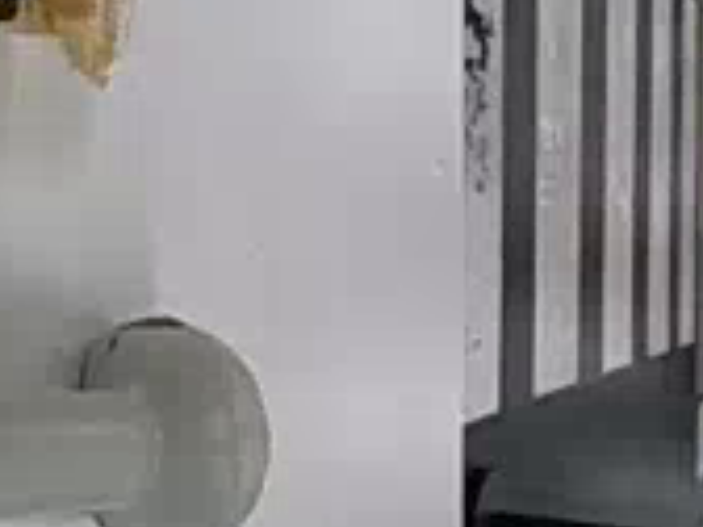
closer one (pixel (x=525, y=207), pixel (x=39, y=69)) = pixel (x=39, y=69)
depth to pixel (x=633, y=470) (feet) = 15
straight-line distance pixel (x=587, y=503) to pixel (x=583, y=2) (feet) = 7
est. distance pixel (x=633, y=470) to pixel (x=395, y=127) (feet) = 14
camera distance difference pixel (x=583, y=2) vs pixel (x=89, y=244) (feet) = 11
